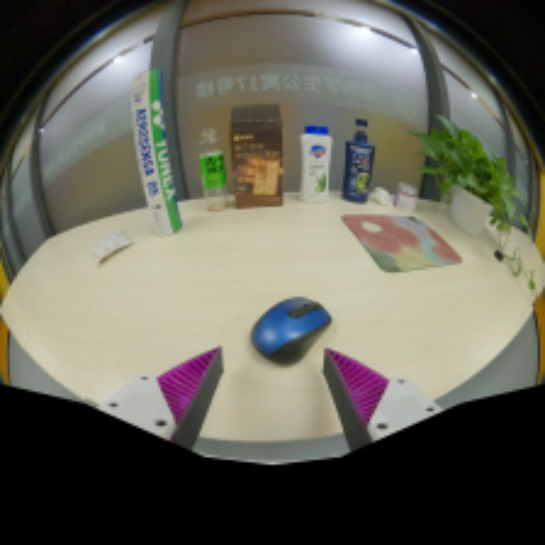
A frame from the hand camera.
Query: If the photo were flipped upside down, which of the white bottle at pixel column 317, row 144 or the dark mouse would end up nearer the top edge?
Result: The dark mouse
Query: Suppose you list the objects from nearest to farthest relative to the camera. Is the white bottle at pixel column 317, row 144 listed later than the dark mouse?
Result: Yes
Query: Pushing a blind up over this picture from the bottom, which disappears first: the dark mouse or the white bottle at pixel column 317, row 144?
Result: The dark mouse
